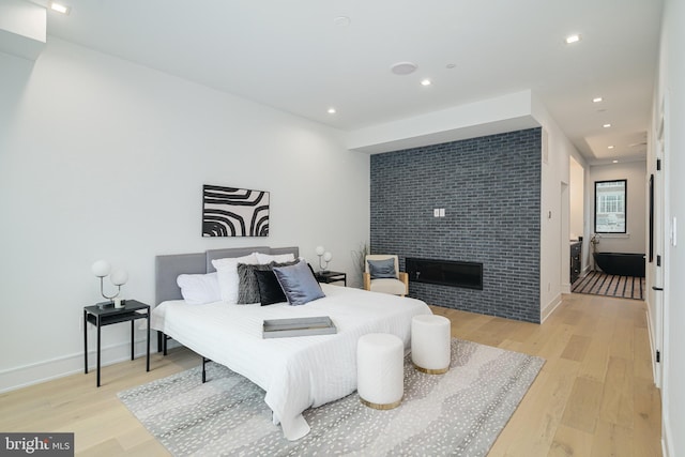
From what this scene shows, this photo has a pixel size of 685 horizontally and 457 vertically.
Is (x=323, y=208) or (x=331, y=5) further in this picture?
(x=323, y=208)

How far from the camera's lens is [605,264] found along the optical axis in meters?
8.77

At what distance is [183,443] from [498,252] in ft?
14.5

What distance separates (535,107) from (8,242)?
5446 mm

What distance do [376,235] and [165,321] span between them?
388cm

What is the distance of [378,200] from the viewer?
20.7ft

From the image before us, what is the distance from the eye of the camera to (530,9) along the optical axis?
8.29ft

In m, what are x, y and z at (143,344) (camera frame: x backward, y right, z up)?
(-3.49, -2.00, -1.16)

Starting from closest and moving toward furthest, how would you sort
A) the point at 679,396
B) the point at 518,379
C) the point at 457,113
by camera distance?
the point at 679,396
the point at 518,379
the point at 457,113

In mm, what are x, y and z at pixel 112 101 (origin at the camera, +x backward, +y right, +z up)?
(-3266, -2163, 1200)

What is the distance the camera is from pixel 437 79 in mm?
3764

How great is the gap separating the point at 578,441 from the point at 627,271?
329 inches

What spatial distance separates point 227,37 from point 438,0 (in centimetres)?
172

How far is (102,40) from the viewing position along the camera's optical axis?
299cm

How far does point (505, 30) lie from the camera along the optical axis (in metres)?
2.80

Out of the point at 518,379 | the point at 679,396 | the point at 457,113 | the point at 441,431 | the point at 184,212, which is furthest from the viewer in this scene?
the point at 457,113

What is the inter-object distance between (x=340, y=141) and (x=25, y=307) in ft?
14.5

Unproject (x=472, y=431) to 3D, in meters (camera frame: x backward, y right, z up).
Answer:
(-2.18, 0.82, -1.28)

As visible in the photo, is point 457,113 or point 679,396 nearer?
point 679,396

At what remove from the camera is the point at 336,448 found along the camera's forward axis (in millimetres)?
2020

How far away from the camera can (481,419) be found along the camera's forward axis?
232 centimetres

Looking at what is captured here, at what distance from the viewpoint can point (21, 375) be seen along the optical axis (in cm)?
281

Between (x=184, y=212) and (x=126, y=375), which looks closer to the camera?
(x=126, y=375)
